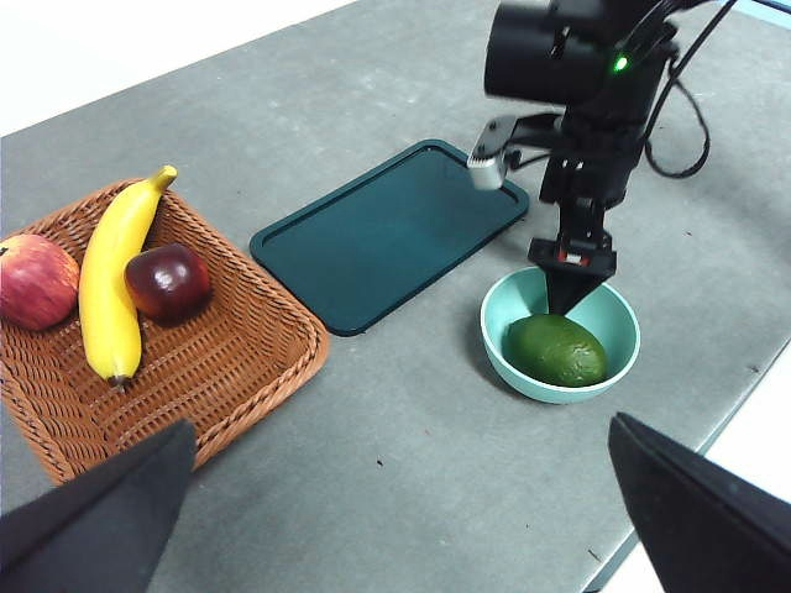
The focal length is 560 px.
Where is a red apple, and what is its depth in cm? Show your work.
Location: (36, 282)
Opposite edges: (40, 236), (40, 330)
Span in pixels = 330 - 236 = 94 px
Real span ~ 7.5 cm
Distance from the camera = focal length * real span / span in pixels = 560 * 7.5 / 94 = 44.7 cm
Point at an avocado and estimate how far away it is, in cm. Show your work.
Location: (556, 350)
Opposite edges: (554, 314), (554, 384)
Span in pixels = 384 - 314 = 70 px
Real span ~ 5.8 cm
Distance from the camera = focal length * real span / span in pixels = 560 * 5.8 / 70 = 46.4 cm
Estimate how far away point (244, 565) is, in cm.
37.3
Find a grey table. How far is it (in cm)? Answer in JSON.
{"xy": [408, 433], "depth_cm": 43.2}
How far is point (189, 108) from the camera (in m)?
0.698
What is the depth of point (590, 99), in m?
0.349
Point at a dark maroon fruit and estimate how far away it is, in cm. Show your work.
Location: (168, 282)
Opposite edges: (153, 250), (187, 317)
Span in pixels = sqrt((187 - 153)**2 + (317 - 250)**2) = 75 px
Real span ~ 5.9 cm
Distance from the camera = focal length * real span / span in pixels = 560 * 5.9 / 75 = 44.1 cm
